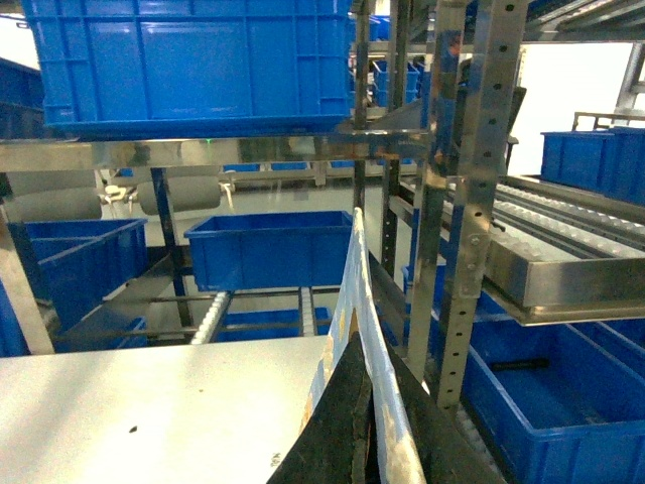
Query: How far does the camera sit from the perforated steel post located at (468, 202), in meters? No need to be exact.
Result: I'd say 0.66 m.
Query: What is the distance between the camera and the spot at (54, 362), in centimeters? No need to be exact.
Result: The spot at (54, 362) sits about 65 cm away.
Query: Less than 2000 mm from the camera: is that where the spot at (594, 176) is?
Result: yep
